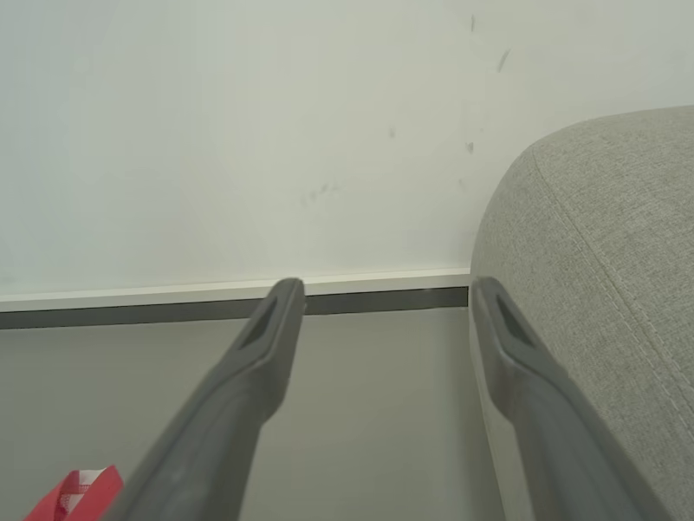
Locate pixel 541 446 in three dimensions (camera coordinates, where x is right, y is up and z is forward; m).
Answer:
(0.031, -0.030, 0.063)

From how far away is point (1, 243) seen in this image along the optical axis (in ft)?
2.061

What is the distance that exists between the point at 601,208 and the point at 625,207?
0.49 inches

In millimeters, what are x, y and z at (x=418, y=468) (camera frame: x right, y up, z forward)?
(77, -228, 443)

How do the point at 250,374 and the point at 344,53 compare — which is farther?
the point at 344,53

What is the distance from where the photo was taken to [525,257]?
0.260 meters

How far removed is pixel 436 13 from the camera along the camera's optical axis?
40.3 centimetres

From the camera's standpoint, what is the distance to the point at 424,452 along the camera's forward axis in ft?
1.493

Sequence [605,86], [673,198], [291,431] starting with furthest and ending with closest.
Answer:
[291,431] > [605,86] > [673,198]

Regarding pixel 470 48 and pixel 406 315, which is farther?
pixel 406 315

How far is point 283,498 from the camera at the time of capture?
0.445 m

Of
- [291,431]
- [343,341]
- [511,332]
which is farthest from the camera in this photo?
[343,341]

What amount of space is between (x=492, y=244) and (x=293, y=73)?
0.281 metres

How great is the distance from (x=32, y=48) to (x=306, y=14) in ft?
0.953

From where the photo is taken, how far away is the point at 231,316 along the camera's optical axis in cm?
65.9

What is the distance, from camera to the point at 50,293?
2.201 ft

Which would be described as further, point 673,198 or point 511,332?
point 673,198

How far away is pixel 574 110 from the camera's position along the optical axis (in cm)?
43.2

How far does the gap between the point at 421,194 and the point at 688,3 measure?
0.325m

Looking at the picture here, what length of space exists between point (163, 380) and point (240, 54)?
42.5 cm

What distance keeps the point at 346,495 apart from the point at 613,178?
1.293ft

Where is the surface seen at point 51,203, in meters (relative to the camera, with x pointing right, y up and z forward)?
(-0.376, 0.072, 0.580)

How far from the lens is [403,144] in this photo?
18.90 inches
